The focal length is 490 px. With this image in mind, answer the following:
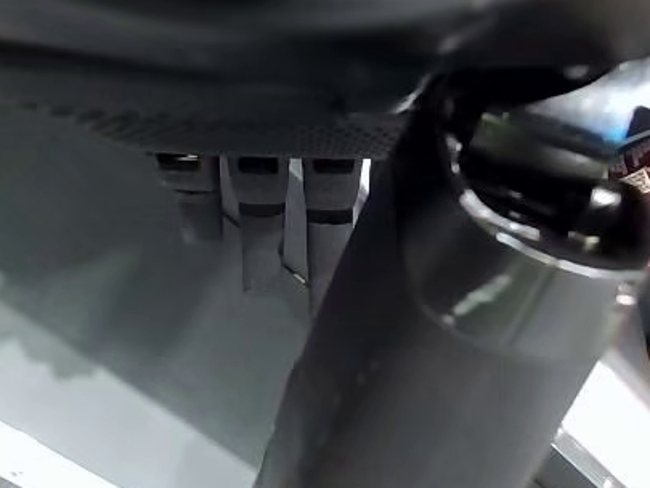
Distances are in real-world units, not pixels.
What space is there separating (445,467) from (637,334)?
12.08 inches

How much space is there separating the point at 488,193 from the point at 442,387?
0.081ft

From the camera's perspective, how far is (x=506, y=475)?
68mm

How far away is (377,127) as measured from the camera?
2.74 inches

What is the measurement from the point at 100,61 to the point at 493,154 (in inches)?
1.87

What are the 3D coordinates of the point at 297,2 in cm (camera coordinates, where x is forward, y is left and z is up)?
(4.8, 0.3, 2.4)

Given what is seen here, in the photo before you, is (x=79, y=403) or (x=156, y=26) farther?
(x=79, y=403)

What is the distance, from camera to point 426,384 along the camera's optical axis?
61mm

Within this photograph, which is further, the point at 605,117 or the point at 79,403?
the point at 79,403

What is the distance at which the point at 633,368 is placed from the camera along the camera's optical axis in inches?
11.18

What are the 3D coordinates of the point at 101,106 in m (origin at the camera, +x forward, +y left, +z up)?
(0.062, 0.029, 0.018)

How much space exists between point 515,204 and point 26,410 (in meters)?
0.415

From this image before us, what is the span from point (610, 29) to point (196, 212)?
0.114 metres

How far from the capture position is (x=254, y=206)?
0.144 metres

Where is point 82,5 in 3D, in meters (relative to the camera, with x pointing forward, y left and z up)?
(0.048, 0.024, 0.023)

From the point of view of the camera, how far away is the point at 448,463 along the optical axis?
65mm

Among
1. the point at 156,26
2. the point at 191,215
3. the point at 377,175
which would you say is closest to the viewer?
the point at 156,26

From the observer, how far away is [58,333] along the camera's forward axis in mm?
399

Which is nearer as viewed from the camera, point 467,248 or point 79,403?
point 467,248

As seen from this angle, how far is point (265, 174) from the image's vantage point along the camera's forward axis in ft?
0.424

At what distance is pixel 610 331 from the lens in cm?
6.2

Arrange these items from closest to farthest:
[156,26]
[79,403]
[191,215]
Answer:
[156,26] → [191,215] → [79,403]

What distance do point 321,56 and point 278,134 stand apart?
2.1cm
